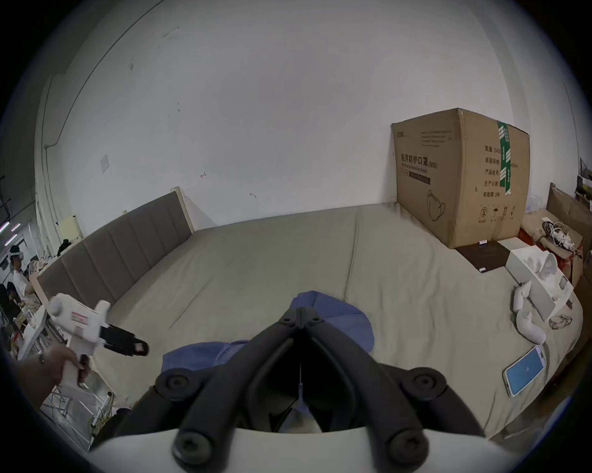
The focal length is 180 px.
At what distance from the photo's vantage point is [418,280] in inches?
16.39

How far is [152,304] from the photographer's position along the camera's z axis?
519 millimetres

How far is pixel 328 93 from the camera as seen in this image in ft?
2.605

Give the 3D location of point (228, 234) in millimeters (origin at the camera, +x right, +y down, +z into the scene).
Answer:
(-408, -12, 1038)

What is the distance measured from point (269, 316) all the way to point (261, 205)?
33.47 inches

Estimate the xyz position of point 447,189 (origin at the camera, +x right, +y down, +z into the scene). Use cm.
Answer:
(54.8, -17.0, 47.9)

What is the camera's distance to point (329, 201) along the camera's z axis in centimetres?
108.8

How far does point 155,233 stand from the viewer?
2.942 ft

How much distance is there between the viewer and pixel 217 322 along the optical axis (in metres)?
0.427

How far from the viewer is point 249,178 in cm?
108.0

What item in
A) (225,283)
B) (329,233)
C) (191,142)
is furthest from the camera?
(191,142)

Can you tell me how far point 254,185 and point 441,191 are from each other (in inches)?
39.82

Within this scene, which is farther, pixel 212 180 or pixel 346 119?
pixel 212 180

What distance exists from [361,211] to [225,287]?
2.586ft

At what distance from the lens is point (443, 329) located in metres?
0.266

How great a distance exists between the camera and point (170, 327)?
0.414 metres

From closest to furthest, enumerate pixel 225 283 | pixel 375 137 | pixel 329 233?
pixel 225 283 < pixel 329 233 < pixel 375 137

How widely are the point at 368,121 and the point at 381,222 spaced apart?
23.50 inches

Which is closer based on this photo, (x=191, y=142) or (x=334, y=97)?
(x=334, y=97)

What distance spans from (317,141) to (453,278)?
3.074 ft

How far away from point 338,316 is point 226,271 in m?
0.475

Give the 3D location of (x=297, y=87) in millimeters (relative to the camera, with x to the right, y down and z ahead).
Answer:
(3, -859, 795)

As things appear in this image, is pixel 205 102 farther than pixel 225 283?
Yes
